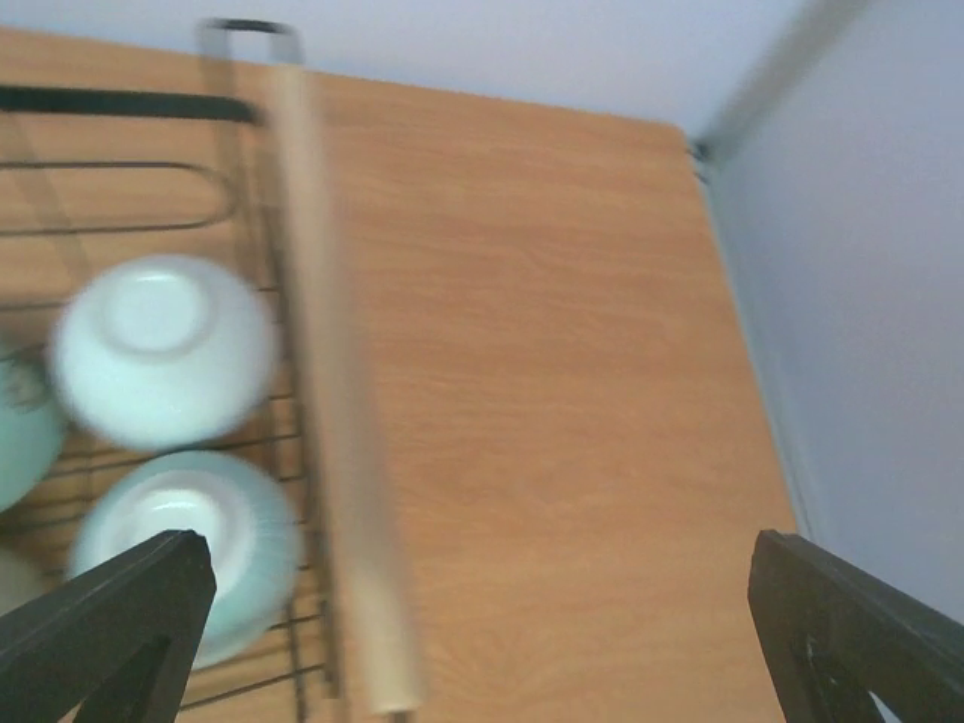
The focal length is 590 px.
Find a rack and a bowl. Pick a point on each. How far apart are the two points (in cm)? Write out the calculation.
Rack: pixel (79, 217), depth: about 41.2 cm
Bowl: pixel (166, 347), depth: about 30.8 cm
Difference across the image: about 15.0 cm
Depth difference = 41.2 - 30.8 = 10.4 cm
Straight-line distance = sqrt(difference across the image^2 + depth difference^2) = sqrt(15.0^2 + 10.4^2) = 18.3 cm
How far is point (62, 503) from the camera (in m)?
0.335
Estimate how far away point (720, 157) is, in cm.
62.6
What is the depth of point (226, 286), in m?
0.336
